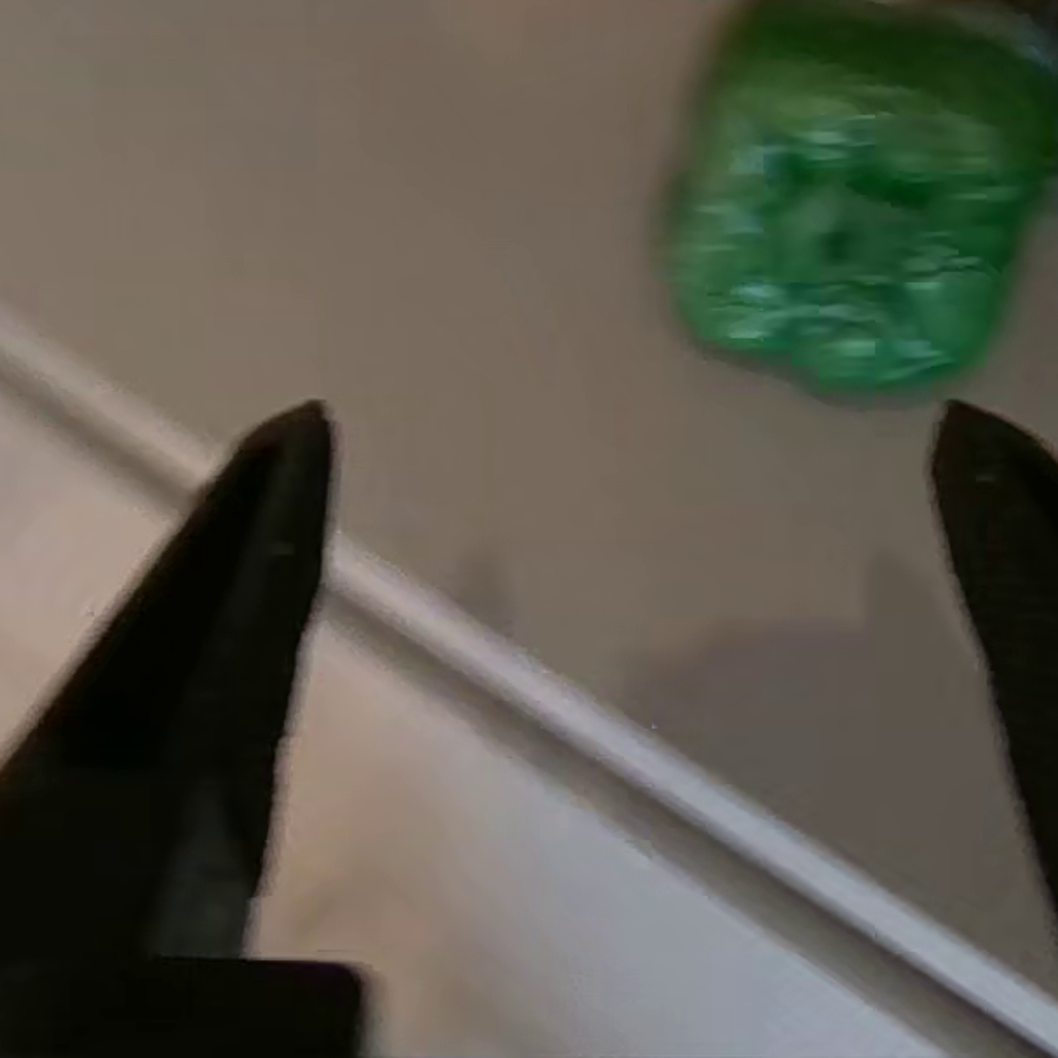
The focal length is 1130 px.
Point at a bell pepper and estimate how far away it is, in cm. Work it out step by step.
Pixel: (854, 192)
Edge pixels: (809, 393), (914, 5)
Size in pixels = sqrt((914 - 809)^2 + (393 - 5)^2) = 402 px
Actual size: about 7.9 cm
Distance from the camera = focal length * actual size / size in pixels = 1130 * 7.9 / 402 = 22.2 cm
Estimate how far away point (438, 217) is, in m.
0.263
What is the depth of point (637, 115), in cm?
28.7
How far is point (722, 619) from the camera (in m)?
0.204
